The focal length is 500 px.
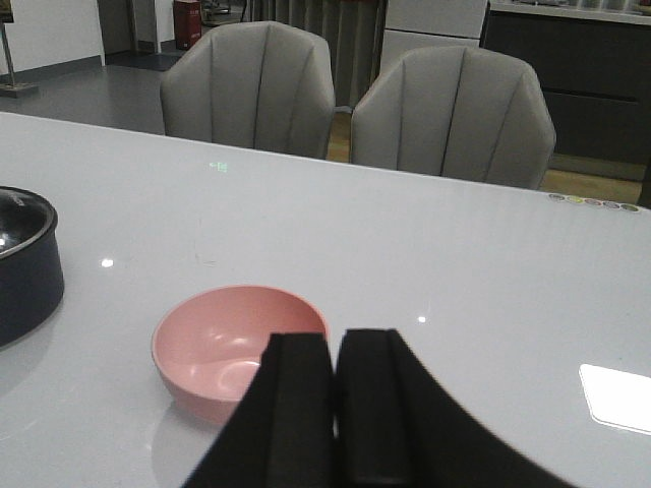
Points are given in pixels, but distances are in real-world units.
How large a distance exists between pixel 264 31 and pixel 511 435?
127.2 centimetres

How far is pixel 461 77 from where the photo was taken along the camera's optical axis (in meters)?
1.269

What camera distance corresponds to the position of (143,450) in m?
0.357

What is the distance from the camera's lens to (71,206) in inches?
26.84

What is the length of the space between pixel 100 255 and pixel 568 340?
0.510 metres

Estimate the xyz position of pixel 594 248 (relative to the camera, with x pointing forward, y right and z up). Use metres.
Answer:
(0.676, 0.364, -0.022)

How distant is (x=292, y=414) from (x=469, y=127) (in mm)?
1273

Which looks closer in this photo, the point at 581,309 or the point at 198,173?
the point at 581,309

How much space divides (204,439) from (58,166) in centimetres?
60.7

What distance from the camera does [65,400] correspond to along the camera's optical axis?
392mm

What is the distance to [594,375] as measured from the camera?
0.460 m

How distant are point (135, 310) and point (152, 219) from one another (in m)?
0.203

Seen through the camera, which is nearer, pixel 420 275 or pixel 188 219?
pixel 420 275

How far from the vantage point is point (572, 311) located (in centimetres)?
54.5

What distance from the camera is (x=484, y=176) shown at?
1.263 meters

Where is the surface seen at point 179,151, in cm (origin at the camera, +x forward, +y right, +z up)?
(89.6, -25.6, 14.3)

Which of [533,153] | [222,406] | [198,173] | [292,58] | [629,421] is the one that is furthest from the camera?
[292,58]

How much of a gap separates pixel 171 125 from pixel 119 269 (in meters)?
0.925

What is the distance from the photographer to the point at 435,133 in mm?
1299

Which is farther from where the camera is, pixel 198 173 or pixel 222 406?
pixel 198 173

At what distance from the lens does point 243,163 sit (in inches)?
34.32

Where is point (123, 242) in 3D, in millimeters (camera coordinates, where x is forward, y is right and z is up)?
(605, -240, -13)

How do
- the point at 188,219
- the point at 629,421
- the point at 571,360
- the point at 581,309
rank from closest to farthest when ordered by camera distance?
1. the point at 629,421
2. the point at 571,360
3. the point at 581,309
4. the point at 188,219
